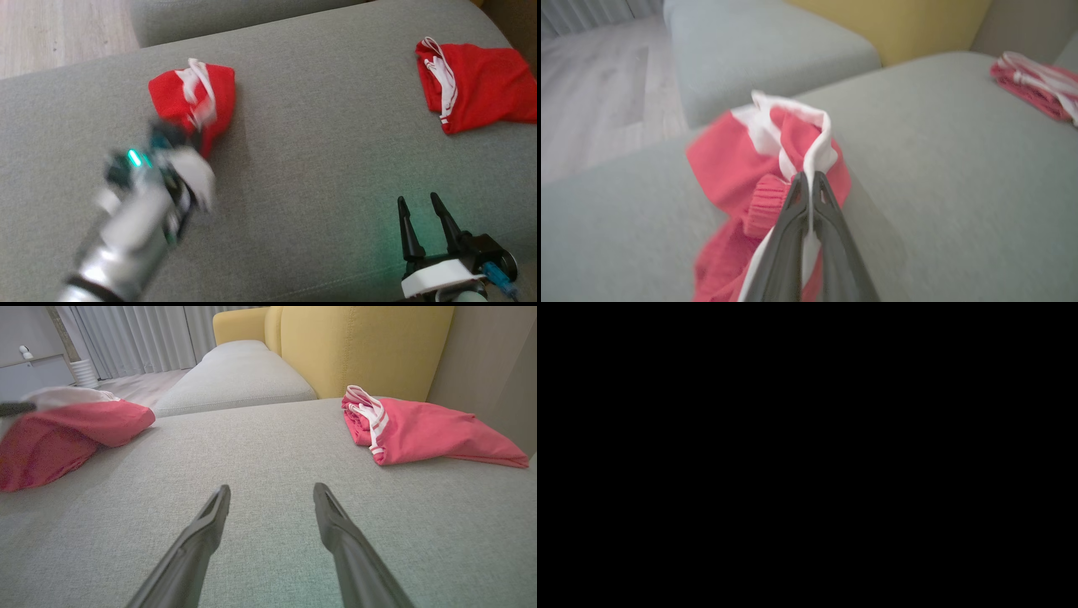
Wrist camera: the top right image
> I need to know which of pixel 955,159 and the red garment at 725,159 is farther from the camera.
pixel 955,159
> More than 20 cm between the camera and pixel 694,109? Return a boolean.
true
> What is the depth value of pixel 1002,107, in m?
0.298 m
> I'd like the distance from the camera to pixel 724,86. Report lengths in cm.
46.2 cm
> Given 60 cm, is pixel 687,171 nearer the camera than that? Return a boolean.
true
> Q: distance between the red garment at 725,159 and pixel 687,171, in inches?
3.4 in
